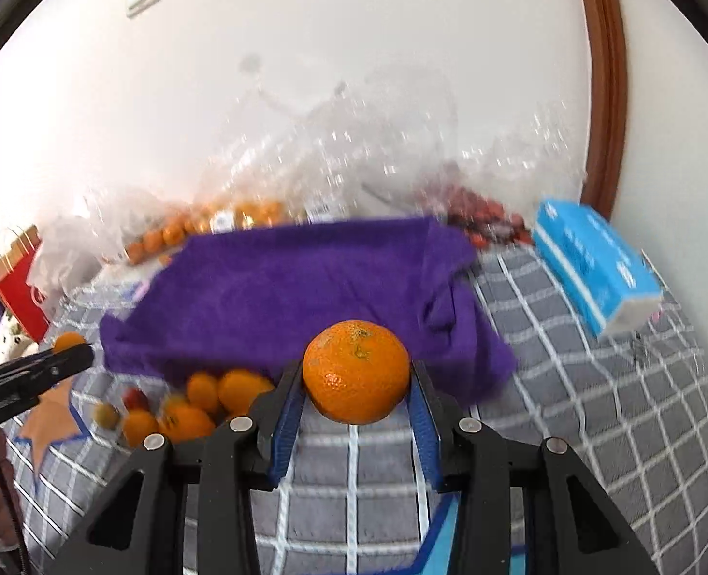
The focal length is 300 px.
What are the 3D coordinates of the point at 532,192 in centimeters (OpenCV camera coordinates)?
(26.8, -14.5, 37.3)

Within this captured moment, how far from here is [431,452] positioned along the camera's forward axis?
7.2 cm

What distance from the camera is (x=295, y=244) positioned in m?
0.359

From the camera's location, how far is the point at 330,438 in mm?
185

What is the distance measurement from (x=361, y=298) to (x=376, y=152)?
0.166m

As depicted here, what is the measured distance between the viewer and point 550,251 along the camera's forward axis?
0.891ft

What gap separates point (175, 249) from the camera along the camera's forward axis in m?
0.436

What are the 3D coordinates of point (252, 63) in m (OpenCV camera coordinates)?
(-0.159, -0.352, 0.349)

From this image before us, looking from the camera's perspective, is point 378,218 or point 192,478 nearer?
point 192,478

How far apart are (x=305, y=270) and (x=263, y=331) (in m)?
0.094

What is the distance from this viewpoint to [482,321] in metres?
0.220

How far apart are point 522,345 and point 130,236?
0.511 meters

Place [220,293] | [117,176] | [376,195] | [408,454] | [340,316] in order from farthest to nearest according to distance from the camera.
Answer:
[117,176] > [376,195] > [220,293] > [340,316] > [408,454]

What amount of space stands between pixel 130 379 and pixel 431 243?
1.150 feet

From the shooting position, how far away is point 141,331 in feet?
0.823

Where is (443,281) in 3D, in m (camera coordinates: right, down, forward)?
(0.078, -0.005, 0.251)

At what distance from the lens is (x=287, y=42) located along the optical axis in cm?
33.0

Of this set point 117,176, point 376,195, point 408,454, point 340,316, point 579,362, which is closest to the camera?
point 408,454

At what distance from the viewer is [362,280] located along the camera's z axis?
305 millimetres

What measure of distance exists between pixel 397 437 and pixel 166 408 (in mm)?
177

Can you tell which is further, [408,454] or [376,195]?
[376,195]

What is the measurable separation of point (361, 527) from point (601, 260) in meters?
0.282

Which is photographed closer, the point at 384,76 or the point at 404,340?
the point at 404,340
